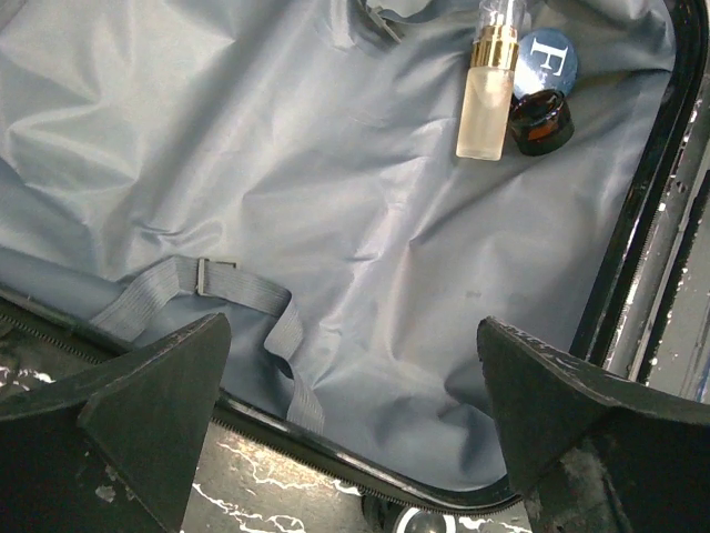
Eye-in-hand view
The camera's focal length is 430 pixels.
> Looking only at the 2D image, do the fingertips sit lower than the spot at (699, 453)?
no
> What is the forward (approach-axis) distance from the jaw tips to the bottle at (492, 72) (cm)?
25.3 centimeters
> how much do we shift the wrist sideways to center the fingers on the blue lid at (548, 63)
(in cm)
16.1 centimeters right
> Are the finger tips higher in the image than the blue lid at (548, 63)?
no
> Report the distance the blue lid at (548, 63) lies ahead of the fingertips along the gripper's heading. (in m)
0.283 meters
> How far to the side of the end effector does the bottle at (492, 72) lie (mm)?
106 millimeters right
